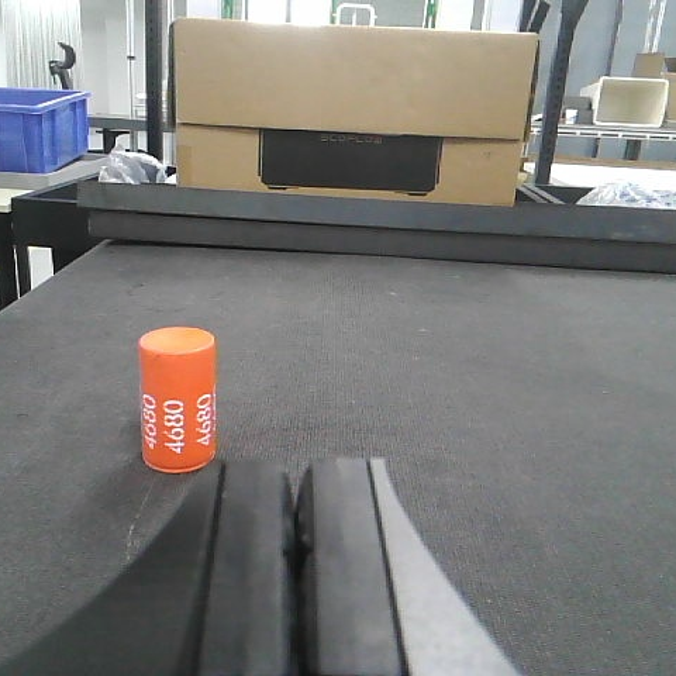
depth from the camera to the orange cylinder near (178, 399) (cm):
40.4
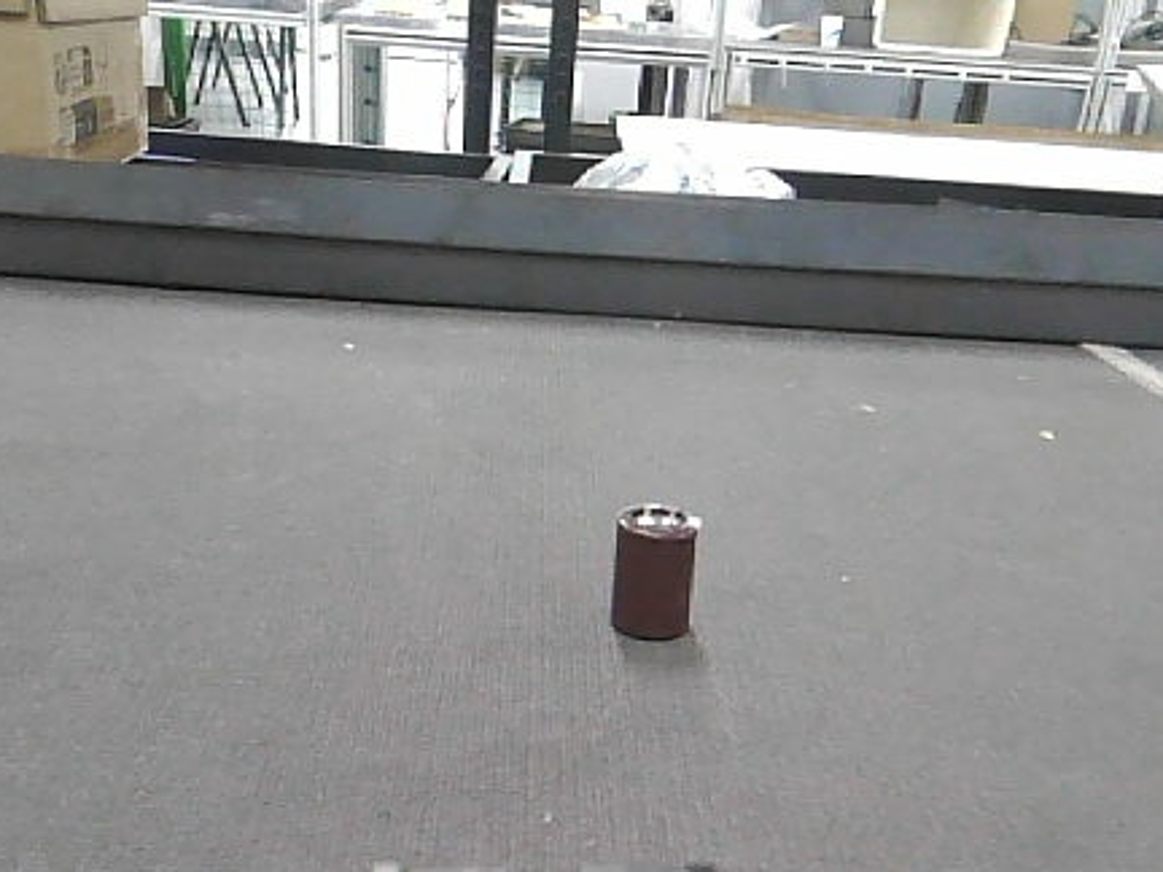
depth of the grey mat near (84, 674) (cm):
43.0
